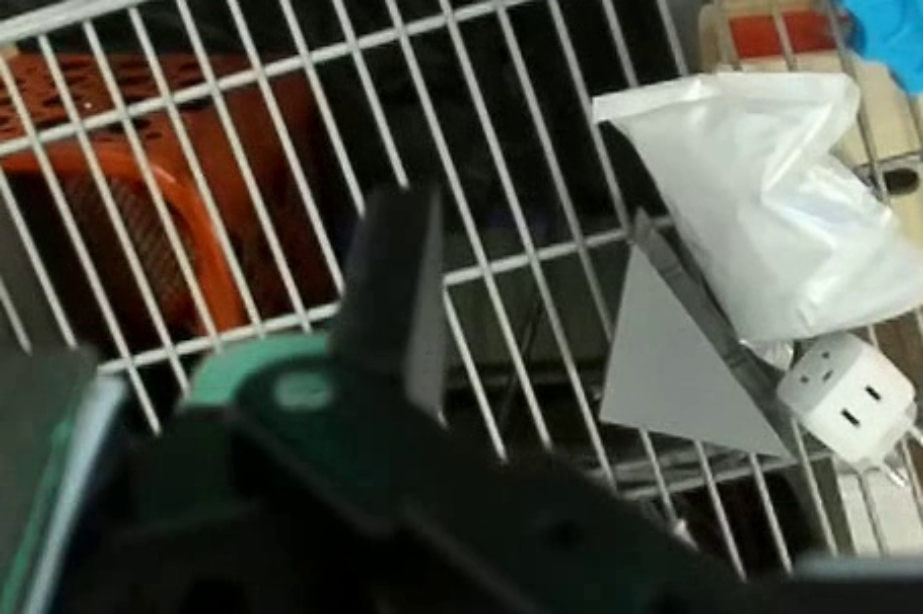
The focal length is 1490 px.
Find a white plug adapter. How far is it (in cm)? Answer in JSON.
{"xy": [848, 396], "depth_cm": 59.2}
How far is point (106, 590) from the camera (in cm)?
10.0
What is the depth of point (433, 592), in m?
0.094
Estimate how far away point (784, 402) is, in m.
0.606
